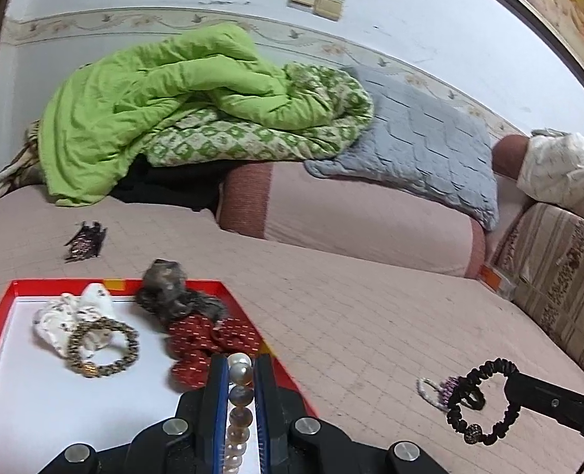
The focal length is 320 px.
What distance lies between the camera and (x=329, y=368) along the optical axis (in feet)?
1.115

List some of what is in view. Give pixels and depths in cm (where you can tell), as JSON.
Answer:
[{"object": "green quilt", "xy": [161, 105], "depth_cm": 66.3}, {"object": "red scrunchie", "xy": [213, 344], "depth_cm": 26.9}, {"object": "white scrunchie", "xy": [62, 321], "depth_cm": 21.5}, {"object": "grey-brown scrunchie", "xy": [172, 292], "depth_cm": 28.0}, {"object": "gold bead bracelet", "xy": [104, 347]}, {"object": "pearl bracelet", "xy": [238, 412]}]

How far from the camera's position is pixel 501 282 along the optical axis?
2.657ft

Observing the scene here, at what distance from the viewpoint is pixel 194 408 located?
3.21 inches

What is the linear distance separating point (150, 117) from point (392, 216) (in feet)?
2.058

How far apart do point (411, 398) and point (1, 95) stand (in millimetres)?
1348

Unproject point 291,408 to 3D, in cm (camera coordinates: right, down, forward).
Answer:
(0.1, 4.9, 8.4)

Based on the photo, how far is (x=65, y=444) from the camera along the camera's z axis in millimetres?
144

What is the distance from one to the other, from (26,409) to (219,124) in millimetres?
689

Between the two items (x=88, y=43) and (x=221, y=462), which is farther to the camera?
(x=88, y=43)

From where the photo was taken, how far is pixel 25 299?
0.262 m

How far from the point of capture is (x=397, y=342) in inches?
17.21

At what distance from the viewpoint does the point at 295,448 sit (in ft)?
0.224

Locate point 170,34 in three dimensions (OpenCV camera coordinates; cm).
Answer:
(-33.6, -64.3, 79.3)

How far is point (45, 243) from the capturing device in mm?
406

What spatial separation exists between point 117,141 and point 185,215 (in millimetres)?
225

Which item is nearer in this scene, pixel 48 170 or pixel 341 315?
pixel 341 315

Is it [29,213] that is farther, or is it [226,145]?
[226,145]
